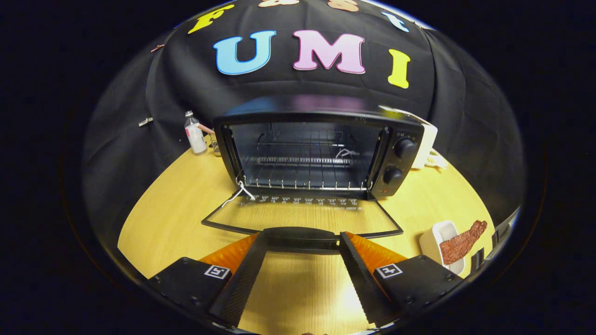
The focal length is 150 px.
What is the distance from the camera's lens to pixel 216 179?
37.1 centimetres

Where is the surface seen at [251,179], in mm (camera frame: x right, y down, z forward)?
(-105, 14, 303)

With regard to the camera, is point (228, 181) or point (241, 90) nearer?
point (228, 181)

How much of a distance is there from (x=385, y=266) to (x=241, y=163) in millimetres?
271

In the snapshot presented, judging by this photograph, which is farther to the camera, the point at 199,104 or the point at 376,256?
the point at 199,104

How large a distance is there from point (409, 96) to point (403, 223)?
848mm

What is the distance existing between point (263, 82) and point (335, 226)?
0.715 metres

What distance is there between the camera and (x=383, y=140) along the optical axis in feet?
0.665

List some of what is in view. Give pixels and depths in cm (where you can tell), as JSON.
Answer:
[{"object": "small white dish", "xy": [440, 244]}, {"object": "wooden table", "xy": [177, 214], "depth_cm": 26.5}, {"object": "wire rack", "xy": [305, 160]}, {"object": "cord", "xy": [436, 161]}, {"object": "small white bottle", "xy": [194, 135], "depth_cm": 42.3}, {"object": "reddish-brown strip", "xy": [461, 242]}]

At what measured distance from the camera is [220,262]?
0.261 ft

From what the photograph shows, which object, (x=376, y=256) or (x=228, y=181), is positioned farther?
(x=228, y=181)

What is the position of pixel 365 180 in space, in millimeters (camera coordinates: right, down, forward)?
(120, 15, 274)

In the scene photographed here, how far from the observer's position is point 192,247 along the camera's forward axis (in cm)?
20.0

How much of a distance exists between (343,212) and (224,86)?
2.533 feet

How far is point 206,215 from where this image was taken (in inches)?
10.65

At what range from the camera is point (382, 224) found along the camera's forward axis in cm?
24.5

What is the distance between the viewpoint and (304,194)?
30.0 centimetres

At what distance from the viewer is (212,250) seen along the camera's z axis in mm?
204
